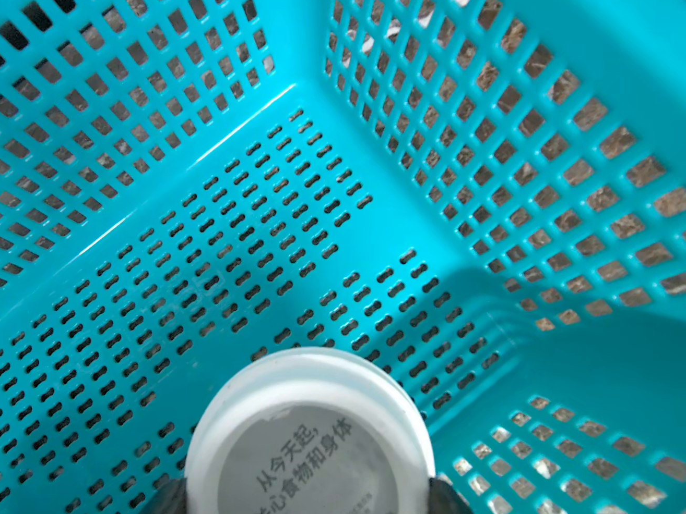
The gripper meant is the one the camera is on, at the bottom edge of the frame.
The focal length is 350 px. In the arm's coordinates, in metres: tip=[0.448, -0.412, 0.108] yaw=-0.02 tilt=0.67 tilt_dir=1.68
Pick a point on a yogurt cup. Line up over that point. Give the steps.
Yogurt cup: at (306, 427)
Going straight down, the gripper lands at: (311, 493)
Offset right in the image: about -0.001 m
Offset up in the image: about 0.016 m
Image right, in the arm's axes = (cos(yaw), sin(yaw)) = (cos(-0.02), sin(-0.02)) = (1.000, -0.020)
Image up, in the arm's axes = (-sin(yaw), cos(yaw)) = (0.020, 1.000)
Move = offset right * image right + offset up * image up = -0.001 * (1.000, -0.020) + 0.016 * (0.020, 1.000) = (-0.001, 0.016) m
Goal = tip + move = (0.448, -0.412) + (-0.001, 0.016) = (0.447, -0.396) m
Length of the move = sqrt((-0.001)^2 + 0.016^2) = 0.016 m
Lined up before moving (within 0.02 m)? 0.016 < 0.02, so yes
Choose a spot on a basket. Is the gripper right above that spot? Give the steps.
Basket: at (523, 157)
Going straight down, the gripper lands at: (311, 493)
Offset right in the image: about 0.073 m
Offset up in the image: about 0.098 m
Image right, in the arm's axes = (cos(yaw), sin(yaw)) = (cos(-0.02), sin(-0.02)) = (1.000, -0.020)
Image up, in the arm's axes = (-sin(yaw), cos(yaw)) = (0.020, 1.000)
Move = offset right * image right + offset up * image up = 0.073 * (1.000, -0.020) + 0.098 * (0.020, 1.000) = (0.075, 0.097) m
Goal = tip + move = (0.448, -0.412) + (0.075, 0.097) = (0.523, -0.315) m
Length of the move = sqrt(0.075^2 + 0.097^2) = 0.123 m
Lined up (within 0.02 m)? 0.123 >= 0.02, so no
